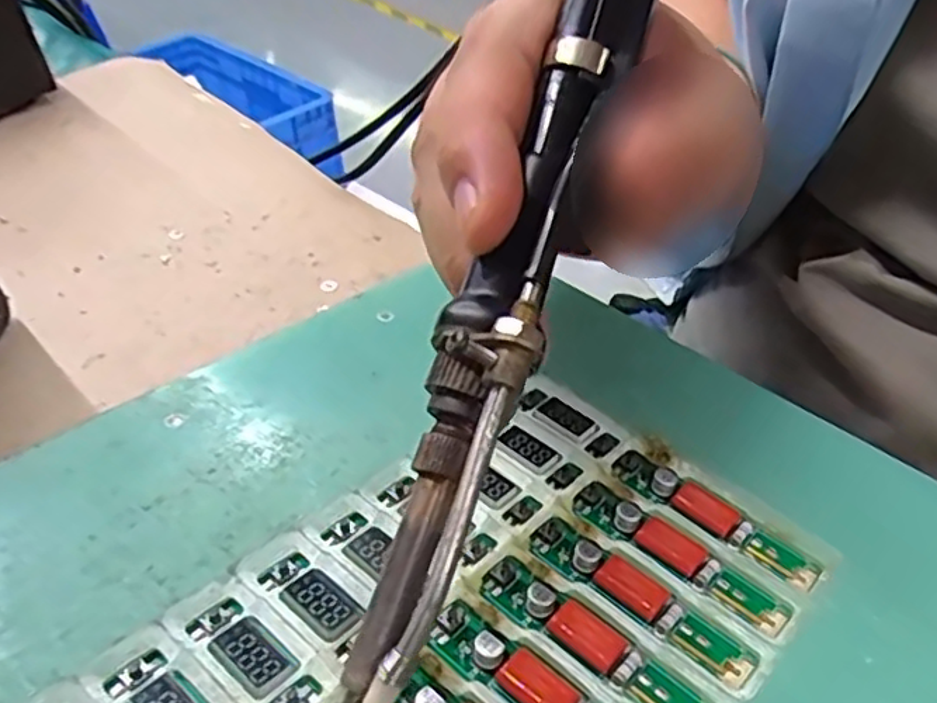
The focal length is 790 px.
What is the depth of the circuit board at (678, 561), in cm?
19.1
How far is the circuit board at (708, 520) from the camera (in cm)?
20.3
